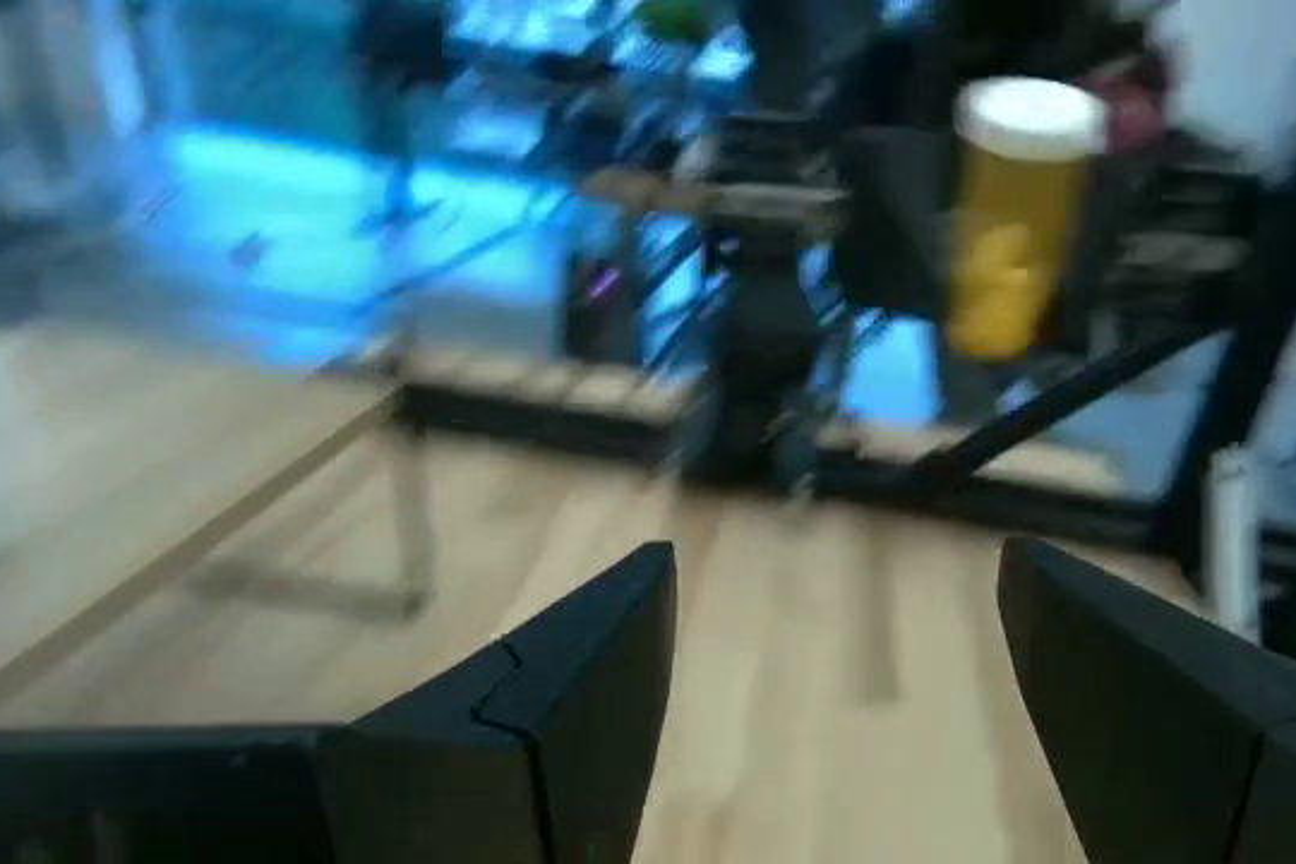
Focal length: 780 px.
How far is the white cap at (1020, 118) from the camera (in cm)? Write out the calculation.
Physical size ≈ 3.1 cm
Edges: (958, 118), (1105, 118)
Apparent size = 1105 − 958 = 147 px
Depth = focal length × physical size ÷ apparent size = 780 × 3.1 ÷ 147 = 16.4 cm
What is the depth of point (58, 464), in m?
0.291
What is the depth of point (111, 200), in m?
3.413
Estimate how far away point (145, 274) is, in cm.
292.5
